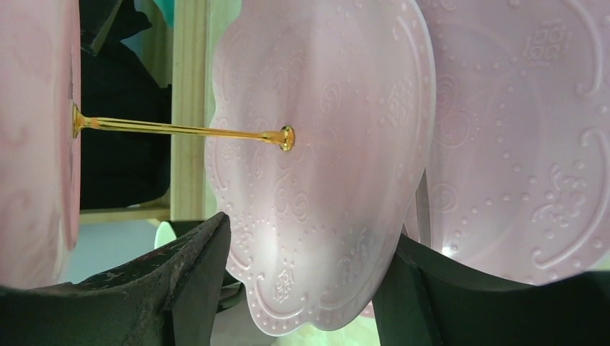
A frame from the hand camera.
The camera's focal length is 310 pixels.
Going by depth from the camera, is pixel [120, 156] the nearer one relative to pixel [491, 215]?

No.

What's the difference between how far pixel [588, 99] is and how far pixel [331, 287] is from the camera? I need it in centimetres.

3.4 cm.

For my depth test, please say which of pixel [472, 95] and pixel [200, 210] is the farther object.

Pixel [200, 210].

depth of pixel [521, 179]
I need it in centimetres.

18.0 cm.

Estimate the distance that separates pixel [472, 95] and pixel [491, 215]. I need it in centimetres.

7.8 cm.

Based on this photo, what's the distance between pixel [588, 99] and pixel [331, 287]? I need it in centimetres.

16.2 cm.

